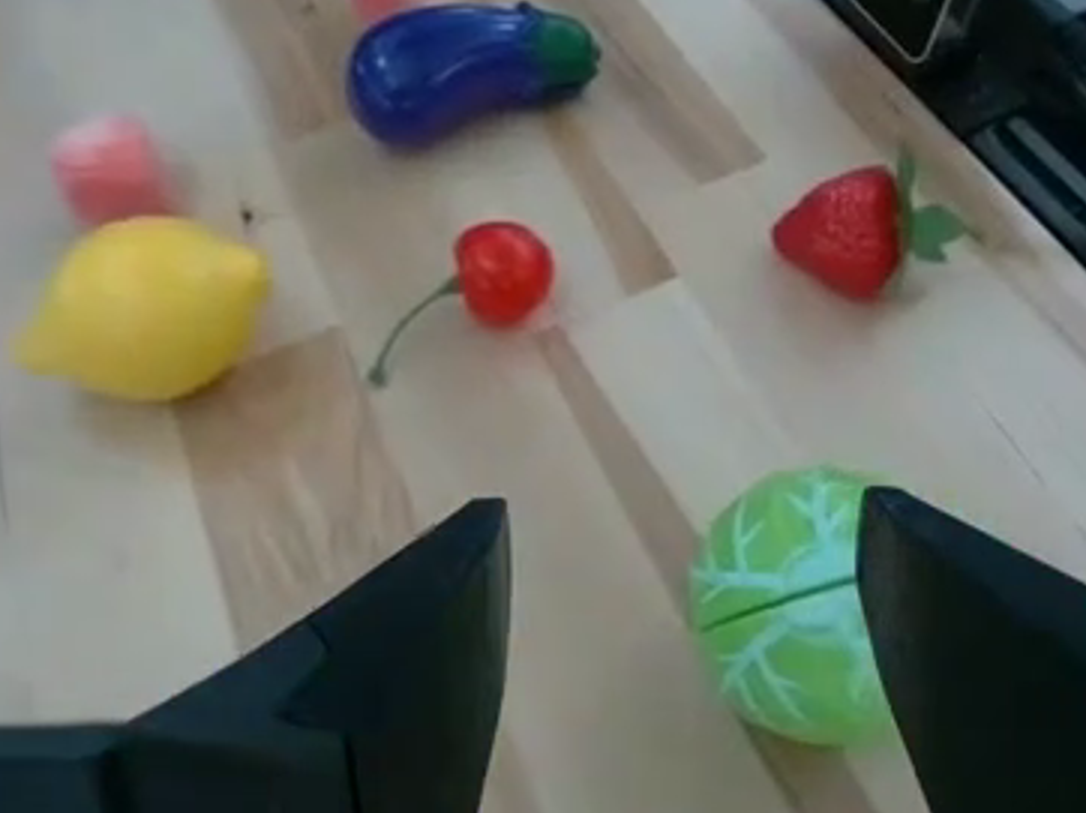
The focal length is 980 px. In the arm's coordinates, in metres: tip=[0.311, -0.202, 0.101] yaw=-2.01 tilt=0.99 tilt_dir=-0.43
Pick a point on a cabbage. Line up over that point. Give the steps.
Cabbage: pixel (793, 643)
Going straight down, the gripper lands at: (647, 782)
Error right in the image ≈ 0.025 m
Error up in the image ≈ 0.014 m
Image right, in the arm's axes = (cos(yaw), sin(yaw)) = (cos(-2.01), sin(-2.01)) = (-0.425, -0.905)
Image up, in the arm's axes = (-sin(yaw), cos(yaw)) = (0.905, -0.425)
Move = error right · image right + error up · image up = 0.025 · (-0.425, -0.905) + 0.014 · (0.905, -0.425) = (0.002, -0.029) m
Goal = tip + move = (0.311, -0.202) + (0.002, -0.029) = (0.313, -0.231) m
Distance to move = √(0.002² + (-0.029)²) = 0.029 m
Lined up already (within 0.02 m)? 0.029 ≥ 0.02, so no
